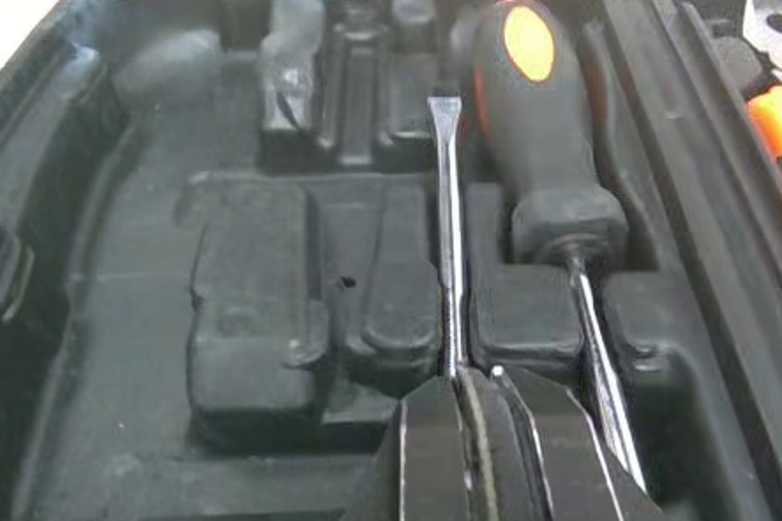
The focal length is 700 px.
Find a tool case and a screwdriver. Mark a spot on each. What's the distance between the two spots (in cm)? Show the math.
Tool case: at (193, 500), depth ≈ 11.5 cm
Screwdriver: at (530, 94), depth ≈ 15.8 cm
Difference across the image ≈ 10.2 cm
Depth difference = 15.8 - 11.5 = 4.3 cm
Distance = √(difference across the image² + depth difference²) = √(10.2² + 4.3²) = 11.1 cm
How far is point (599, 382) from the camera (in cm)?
11.7
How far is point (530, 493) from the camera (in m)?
0.067
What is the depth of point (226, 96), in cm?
18.8
